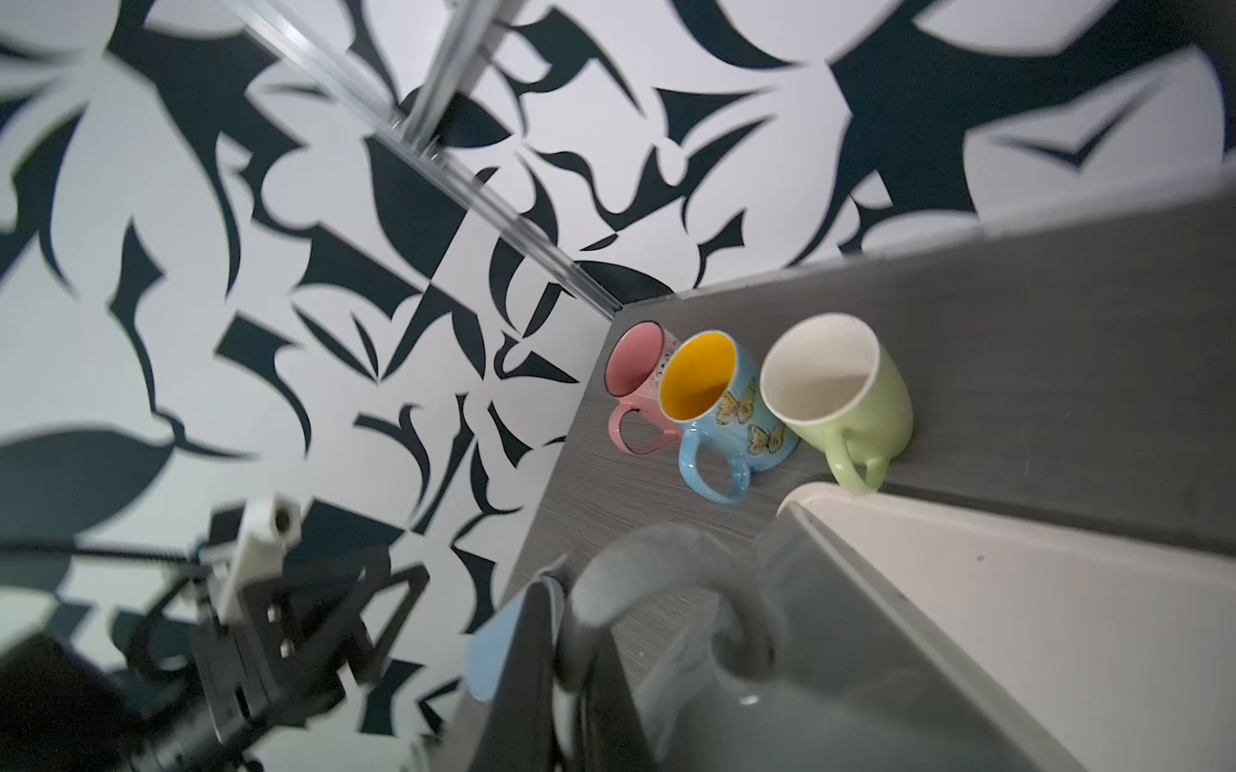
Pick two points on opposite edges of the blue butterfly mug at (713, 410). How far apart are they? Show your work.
True size ≈ 12.8 cm
Opposite edges: (678, 349), (750, 474)
Apparent size = sqrt((750 - 678)^2 + (474 - 349)^2) = 144 px
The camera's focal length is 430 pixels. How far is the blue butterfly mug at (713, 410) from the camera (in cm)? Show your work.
Distance = focal length * true size / apparent size = 430 * 12.8 / 144 = 38.2 cm
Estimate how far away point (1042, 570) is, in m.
0.25
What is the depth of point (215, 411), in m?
0.53
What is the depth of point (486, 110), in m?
0.54
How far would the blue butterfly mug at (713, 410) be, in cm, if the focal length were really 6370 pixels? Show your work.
Distance = focal length * true size / apparent size = 6370 * 12.8 / 144 = 566.2 cm
